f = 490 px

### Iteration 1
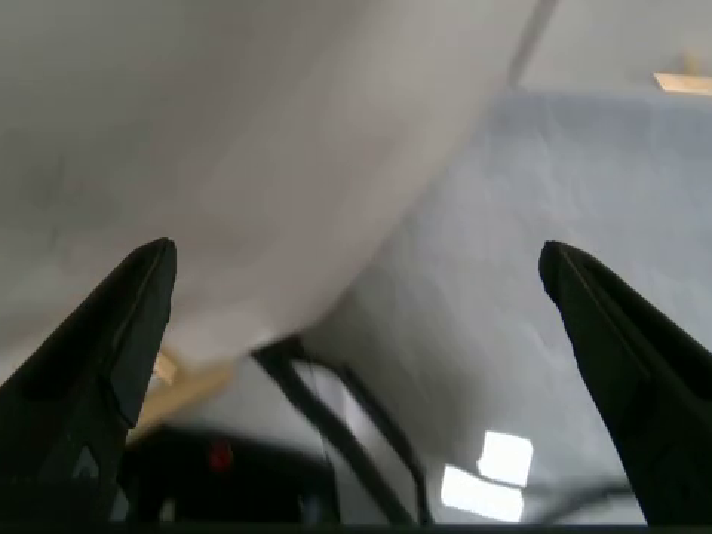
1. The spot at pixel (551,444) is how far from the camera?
69.8 centimetres
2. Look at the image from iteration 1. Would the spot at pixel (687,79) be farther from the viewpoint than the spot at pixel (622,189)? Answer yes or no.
No

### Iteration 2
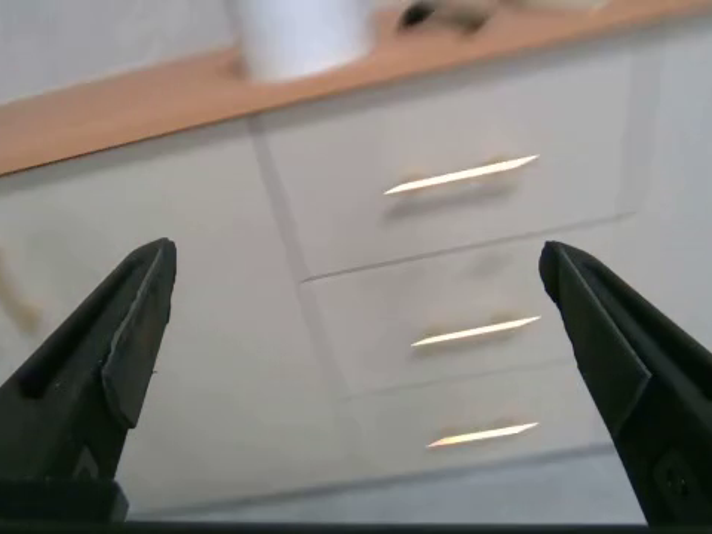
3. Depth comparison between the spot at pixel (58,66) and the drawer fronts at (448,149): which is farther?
The spot at pixel (58,66)
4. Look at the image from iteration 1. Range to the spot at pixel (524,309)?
70.6 centimetres
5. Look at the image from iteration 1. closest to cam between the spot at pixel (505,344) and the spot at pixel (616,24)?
The spot at pixel (616,24)

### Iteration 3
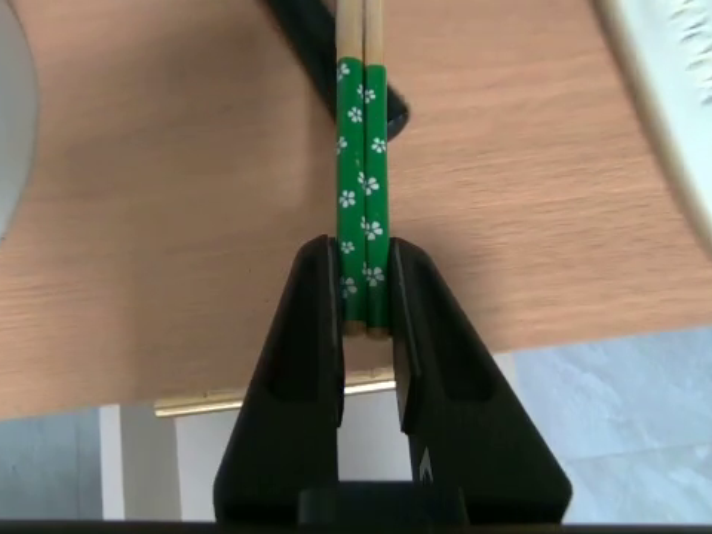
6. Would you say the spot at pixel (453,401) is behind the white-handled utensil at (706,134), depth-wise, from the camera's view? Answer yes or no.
No
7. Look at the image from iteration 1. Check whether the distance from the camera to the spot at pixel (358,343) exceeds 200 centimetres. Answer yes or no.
No
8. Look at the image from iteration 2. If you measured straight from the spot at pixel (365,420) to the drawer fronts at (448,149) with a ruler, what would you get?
46.0 centimetres

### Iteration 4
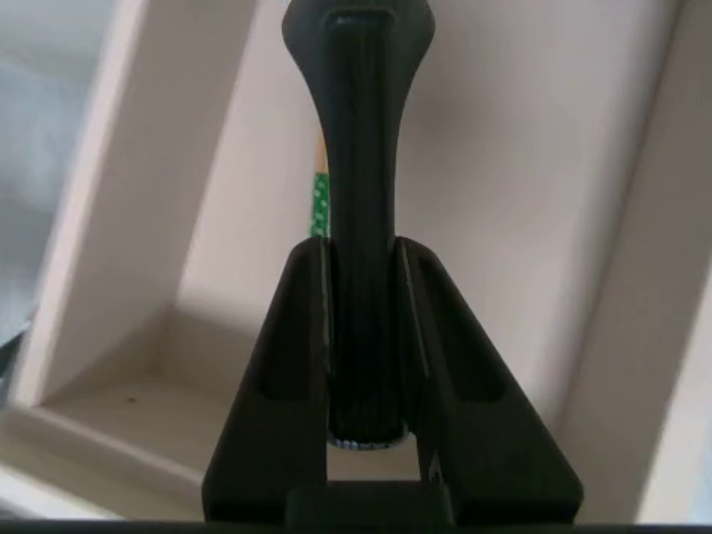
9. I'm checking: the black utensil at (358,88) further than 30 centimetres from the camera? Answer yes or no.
No
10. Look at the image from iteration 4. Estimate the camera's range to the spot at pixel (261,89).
40.0 centimetres
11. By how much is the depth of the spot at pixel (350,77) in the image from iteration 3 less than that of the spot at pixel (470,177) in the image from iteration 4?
23.9 centimetres
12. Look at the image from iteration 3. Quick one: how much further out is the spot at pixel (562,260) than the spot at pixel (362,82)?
3.0 centimetres
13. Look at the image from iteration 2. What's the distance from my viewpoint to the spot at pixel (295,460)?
82.5 centimetres
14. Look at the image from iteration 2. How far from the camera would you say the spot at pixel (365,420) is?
79.2 centimetres
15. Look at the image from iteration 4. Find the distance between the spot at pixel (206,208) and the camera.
40.8 centimetres
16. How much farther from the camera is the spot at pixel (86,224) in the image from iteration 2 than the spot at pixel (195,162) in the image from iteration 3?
37.6 centimetres
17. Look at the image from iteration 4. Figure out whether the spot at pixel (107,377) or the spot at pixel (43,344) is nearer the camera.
The spot at pixel (43,344)
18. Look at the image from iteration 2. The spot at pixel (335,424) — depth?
78.8 centimetres
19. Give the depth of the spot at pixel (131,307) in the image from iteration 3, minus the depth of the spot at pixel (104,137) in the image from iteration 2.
-33.2 centimetres
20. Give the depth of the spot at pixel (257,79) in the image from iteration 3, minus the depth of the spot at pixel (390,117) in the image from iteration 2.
-34.6 centimetres
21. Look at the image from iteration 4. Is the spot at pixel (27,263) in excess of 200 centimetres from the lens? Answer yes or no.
No
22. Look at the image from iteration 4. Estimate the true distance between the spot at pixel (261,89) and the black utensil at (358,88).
30.3 centimetres
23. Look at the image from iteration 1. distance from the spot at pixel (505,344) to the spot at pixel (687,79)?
38.7 centimetres
